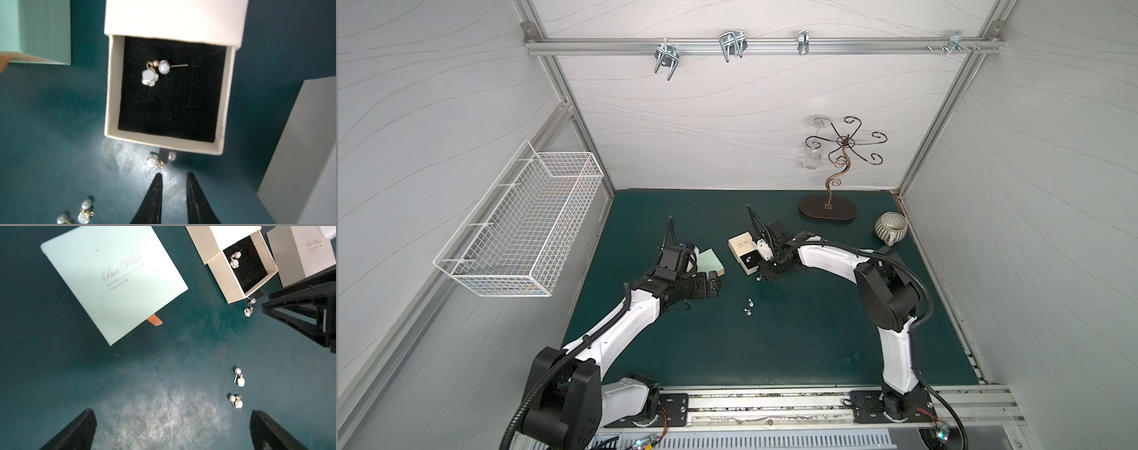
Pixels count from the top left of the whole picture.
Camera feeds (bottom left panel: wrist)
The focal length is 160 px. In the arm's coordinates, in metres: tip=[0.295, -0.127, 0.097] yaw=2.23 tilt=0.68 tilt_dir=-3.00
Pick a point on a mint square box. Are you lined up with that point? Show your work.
Mint square box: pixel (112, 272)
Where the gripper would land if it went straight down: (144, 388)
Error right in the image ≈ -0.038 m
Error up in the image ≈ 0.100 m
Image right, in the arm's axes = (cos(yaw), sin(yaw)) = (cos(2.23), sin(2.23)) = (-0.612, 0.790)
Image up, in the arm's axes = (-sin(yaw), cos(yaw)) = (-0.790, -0.612)
Move = error right × image right + error up × image up = -0.038 × (-0.612, 0.790) + 0.100 × (-0.790, -0.612) = (-0.056, -0.091) m
New position = tip + move = (0.295, -0.127) + (-0.056, -0.091) = (0.239, -0.218) m
Length of the move = √((-0.056)² + (-0.091)²) = 0.107 m
Lined up (within 0.02 m)? 0.107 ≥ 0.02, so no
